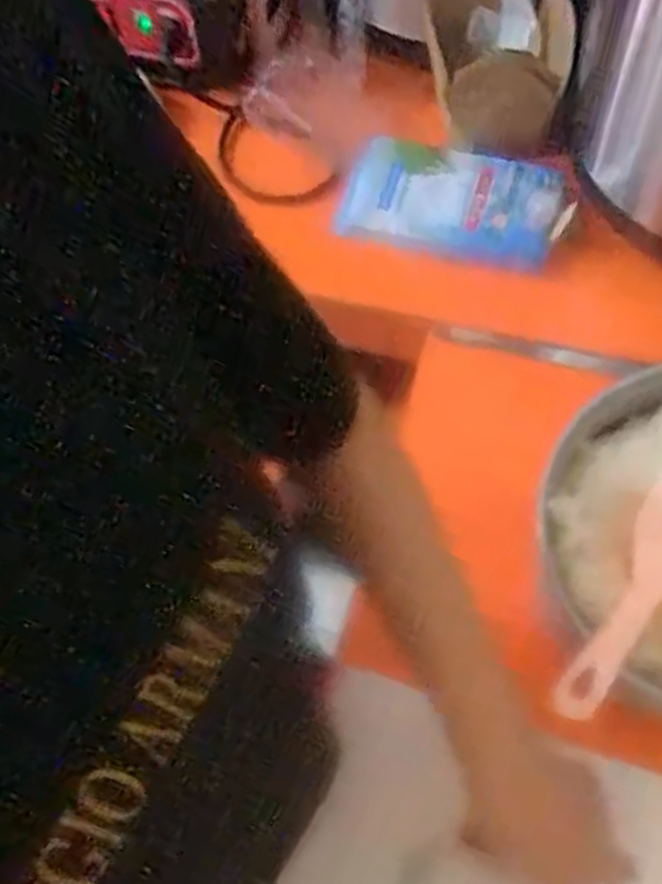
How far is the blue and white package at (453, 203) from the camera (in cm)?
74.5
